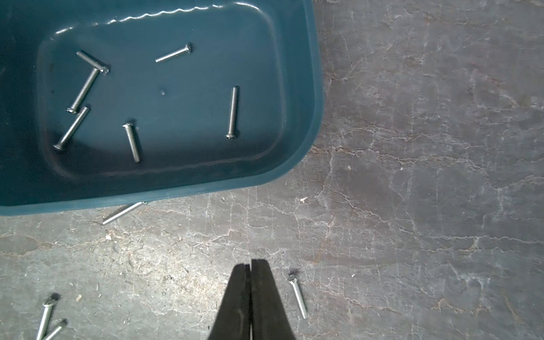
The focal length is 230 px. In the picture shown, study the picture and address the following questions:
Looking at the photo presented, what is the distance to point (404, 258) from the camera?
0.213m

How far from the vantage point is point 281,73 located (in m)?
0.195

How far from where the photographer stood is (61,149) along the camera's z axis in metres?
0.184

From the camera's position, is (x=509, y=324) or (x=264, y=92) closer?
(x=264, y=92)

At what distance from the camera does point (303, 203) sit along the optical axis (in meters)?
0.206

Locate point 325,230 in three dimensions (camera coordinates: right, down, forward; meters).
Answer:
(0.045, 0.048, 0.208)

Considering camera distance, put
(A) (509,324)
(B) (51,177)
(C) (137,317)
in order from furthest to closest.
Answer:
(A) (509,324) > (C) (137,317) > (B) (51,177)

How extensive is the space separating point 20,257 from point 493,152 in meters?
0.427

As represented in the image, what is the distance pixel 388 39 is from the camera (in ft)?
0.684

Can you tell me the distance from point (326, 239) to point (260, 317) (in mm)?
151

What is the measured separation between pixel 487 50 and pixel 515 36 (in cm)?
2.8

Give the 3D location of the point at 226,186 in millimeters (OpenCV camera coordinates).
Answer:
(-28, 9, 136)

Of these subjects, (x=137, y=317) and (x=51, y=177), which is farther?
(x=137, y=317)

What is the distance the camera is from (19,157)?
16.2 centimetres

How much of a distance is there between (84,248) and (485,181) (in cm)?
35.6

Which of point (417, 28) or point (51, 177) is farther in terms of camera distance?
point (417, 28)

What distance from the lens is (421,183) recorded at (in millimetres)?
213

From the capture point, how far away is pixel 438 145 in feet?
0.701

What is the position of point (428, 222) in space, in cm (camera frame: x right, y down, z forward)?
(13.4, 4.1, 21.4)

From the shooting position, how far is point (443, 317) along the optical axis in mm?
217

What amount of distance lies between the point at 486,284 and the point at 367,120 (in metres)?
0.162

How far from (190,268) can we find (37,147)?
164mm

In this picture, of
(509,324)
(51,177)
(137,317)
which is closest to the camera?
(51,177)
